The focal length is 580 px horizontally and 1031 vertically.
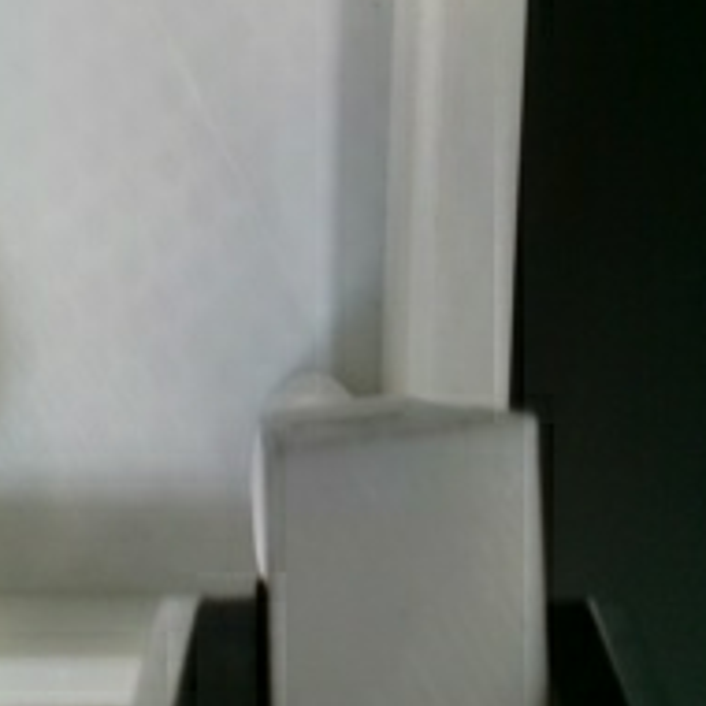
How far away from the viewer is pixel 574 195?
175mm

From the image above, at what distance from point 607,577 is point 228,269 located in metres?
0.126

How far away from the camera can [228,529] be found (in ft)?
0.525

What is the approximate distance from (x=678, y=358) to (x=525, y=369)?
0.051 metres

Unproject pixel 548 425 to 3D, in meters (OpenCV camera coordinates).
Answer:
(0.058, 0.012, 0.177)

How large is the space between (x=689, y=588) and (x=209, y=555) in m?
0.150

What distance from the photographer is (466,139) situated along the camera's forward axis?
166 mm

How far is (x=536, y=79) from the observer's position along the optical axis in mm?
170

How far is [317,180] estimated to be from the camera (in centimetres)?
16.0

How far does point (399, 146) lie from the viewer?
0.163m

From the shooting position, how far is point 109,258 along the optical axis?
151mm

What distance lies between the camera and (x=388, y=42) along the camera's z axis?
16.2 centimetres

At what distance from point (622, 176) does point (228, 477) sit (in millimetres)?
126

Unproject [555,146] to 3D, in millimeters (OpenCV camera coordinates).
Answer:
(60, -34, 173)

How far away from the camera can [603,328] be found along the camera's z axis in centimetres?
17.9

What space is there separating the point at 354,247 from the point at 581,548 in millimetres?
88

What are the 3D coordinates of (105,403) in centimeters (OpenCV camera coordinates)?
(-6.4, 0.7, 15.2)

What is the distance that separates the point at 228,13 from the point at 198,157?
23mm
